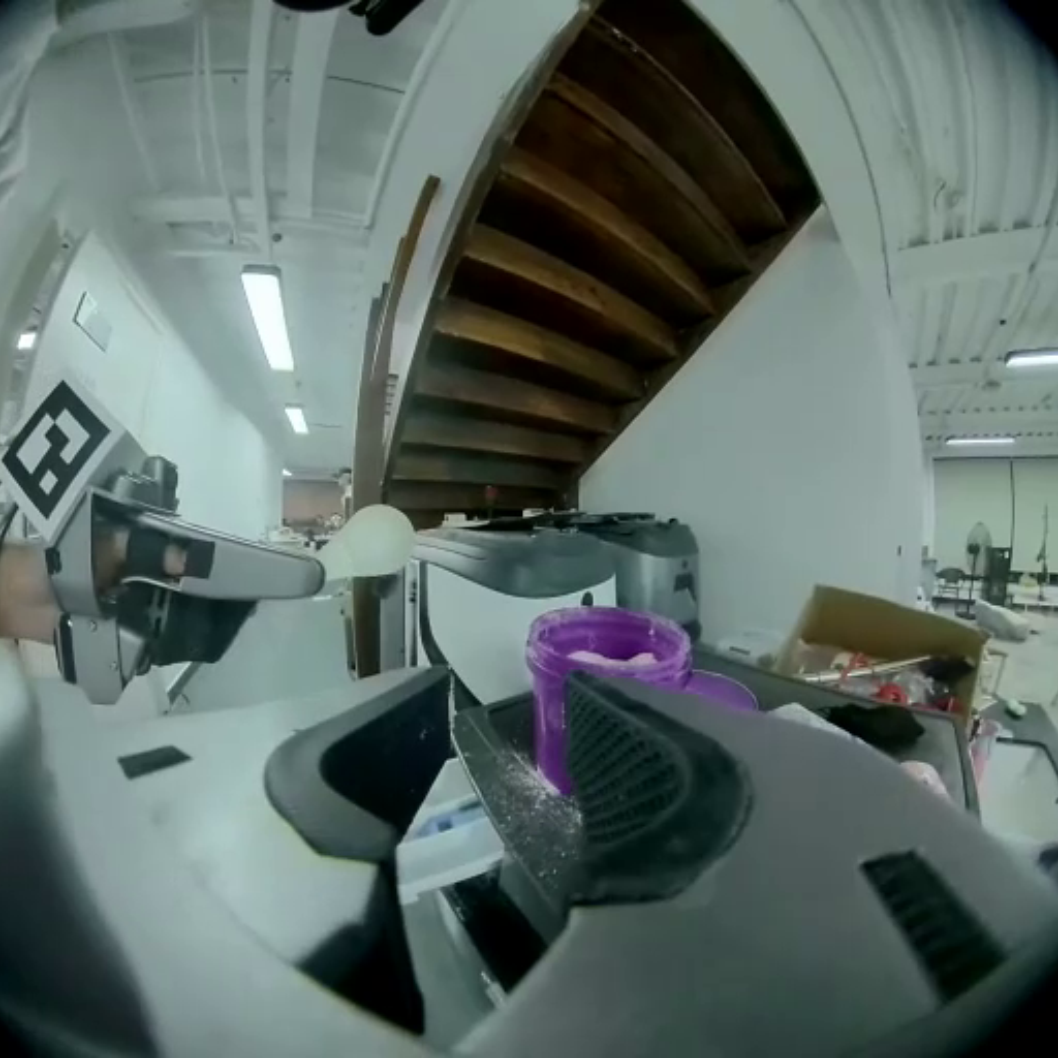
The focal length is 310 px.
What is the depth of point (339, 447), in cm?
414.3
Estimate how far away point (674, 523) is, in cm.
117.3
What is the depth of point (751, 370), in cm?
110.6
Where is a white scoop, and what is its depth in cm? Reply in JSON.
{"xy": [377, 538], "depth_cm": 20.0}
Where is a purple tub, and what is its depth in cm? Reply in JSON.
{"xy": [612, 633], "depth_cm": 37.9}
